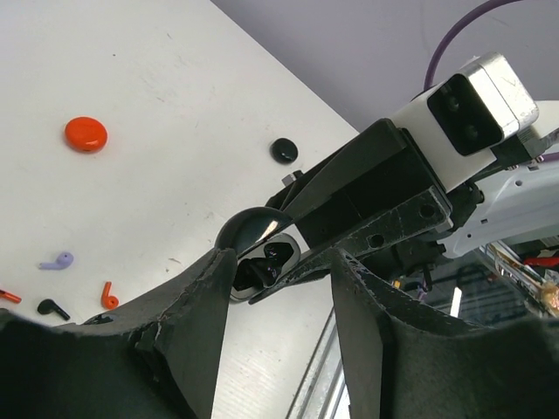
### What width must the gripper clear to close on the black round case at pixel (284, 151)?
1.9 inches.

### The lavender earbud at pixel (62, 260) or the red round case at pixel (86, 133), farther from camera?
The red round case.

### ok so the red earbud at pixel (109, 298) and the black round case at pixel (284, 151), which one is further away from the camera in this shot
The black round case.

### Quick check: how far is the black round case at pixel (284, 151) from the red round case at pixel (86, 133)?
12.0 inches.

